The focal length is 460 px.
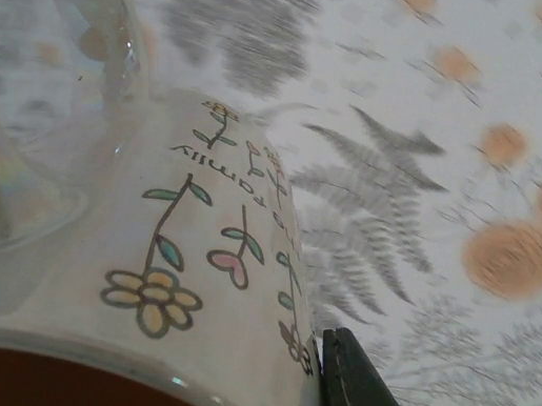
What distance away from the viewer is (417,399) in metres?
0.265

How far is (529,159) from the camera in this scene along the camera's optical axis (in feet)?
0.650

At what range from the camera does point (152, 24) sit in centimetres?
26.2

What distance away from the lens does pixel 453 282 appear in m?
0.233

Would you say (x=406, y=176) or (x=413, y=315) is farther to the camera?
(x=413, y=315)

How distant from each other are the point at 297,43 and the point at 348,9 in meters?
0.031

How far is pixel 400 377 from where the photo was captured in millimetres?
265

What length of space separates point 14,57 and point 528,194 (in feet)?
1.094

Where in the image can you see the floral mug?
(160, 251)

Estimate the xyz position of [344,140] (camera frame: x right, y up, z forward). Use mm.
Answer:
(38, 33, 234)

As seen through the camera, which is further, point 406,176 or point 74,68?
point 74,68

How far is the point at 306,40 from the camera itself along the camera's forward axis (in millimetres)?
226

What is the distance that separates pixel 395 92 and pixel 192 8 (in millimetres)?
121

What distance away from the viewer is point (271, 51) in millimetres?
236

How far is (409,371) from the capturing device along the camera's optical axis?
0.261 meters

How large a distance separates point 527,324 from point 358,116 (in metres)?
0.134

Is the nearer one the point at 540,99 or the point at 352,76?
the point at 540,99

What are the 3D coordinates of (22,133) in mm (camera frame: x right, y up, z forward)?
(-182, 52, 340)
